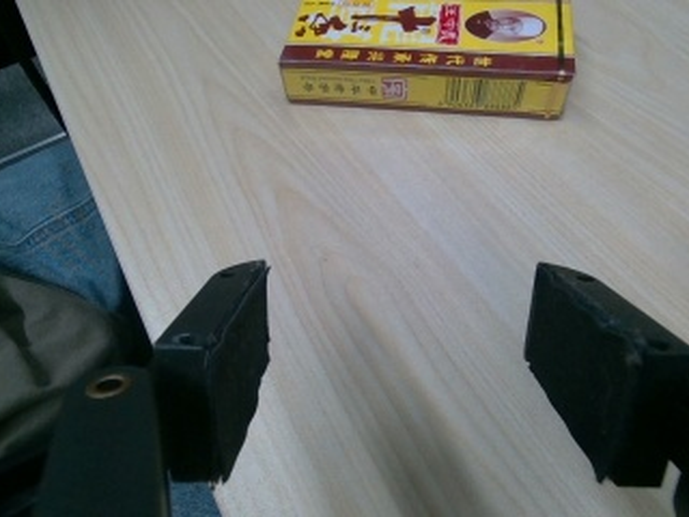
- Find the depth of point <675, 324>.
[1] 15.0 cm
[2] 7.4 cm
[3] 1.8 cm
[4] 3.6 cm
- [1] 15.0 cm
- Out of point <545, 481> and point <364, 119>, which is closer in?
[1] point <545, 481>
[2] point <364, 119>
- [1] point <545, 481>
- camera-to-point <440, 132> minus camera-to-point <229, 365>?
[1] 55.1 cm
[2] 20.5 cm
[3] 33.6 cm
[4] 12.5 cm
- [4] 12.5 cm
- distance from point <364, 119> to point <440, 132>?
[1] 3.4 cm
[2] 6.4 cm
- [1] 3.4 cm
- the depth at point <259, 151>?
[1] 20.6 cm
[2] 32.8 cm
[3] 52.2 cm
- [1] 20.6 cm
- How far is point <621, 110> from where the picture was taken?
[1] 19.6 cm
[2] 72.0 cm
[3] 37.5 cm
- [1] 19.6 cm
